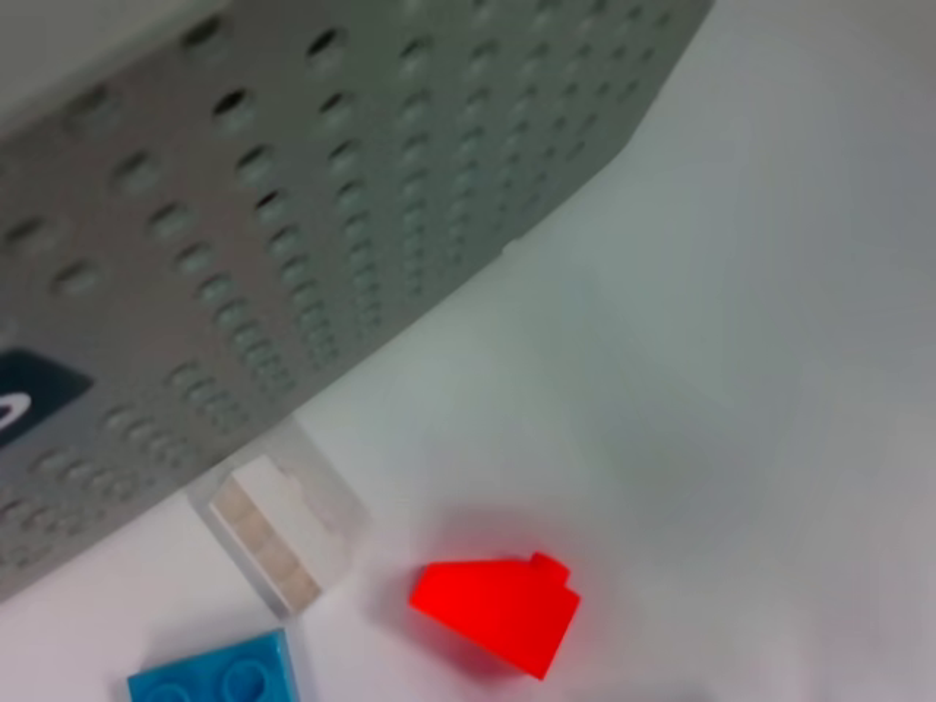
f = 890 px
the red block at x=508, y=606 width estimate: 1.8 cm
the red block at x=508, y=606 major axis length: 2.7 cm
